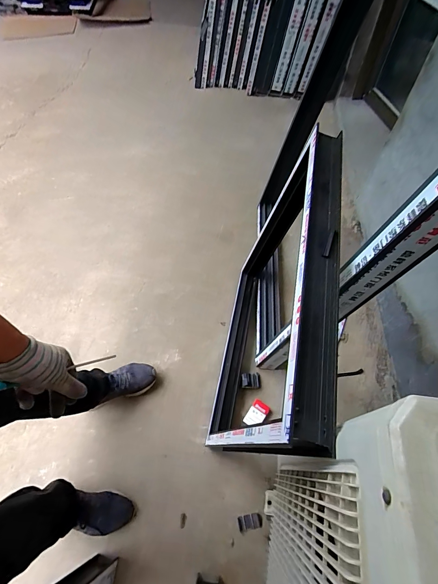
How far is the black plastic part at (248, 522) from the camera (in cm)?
91.0
